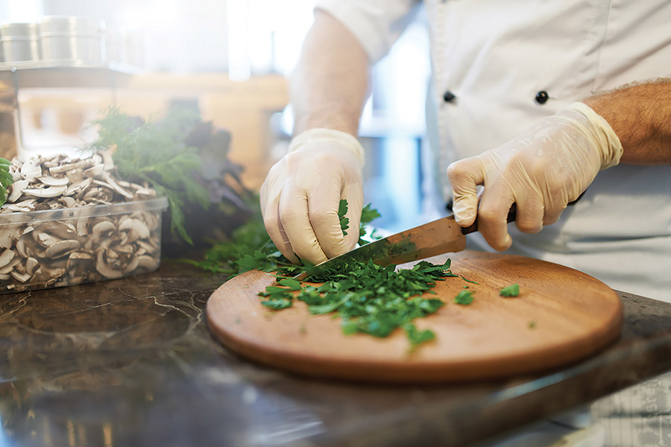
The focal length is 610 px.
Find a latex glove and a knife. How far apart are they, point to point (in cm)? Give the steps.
Latex glove: at (534, 173), depth: about 57.4 cm
Knife: at (408, 245), depth: about 58.0 cm
Offset across the image: about 13.6 cm
Depth offset = 58.0 - 57.4 = 0.6 cm
Straight-line distance = sqrt(offset across the image^2 + depth offset^2) = sqrt(13.6^2 + 0.6^2) = 13.6 cm
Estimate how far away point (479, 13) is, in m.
0.701
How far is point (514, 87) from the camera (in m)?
0.675
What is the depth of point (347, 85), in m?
0.772
